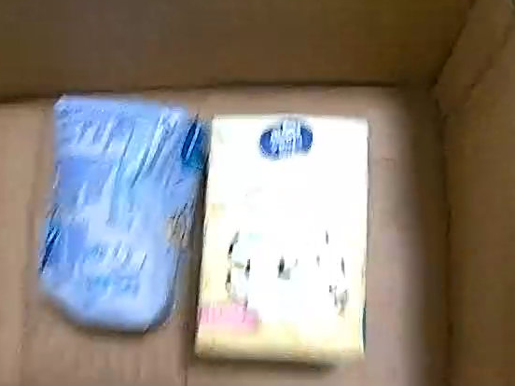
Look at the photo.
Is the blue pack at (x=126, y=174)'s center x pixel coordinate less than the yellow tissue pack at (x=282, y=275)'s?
yes
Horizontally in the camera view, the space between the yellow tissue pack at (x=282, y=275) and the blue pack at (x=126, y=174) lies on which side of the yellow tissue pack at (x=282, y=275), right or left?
left
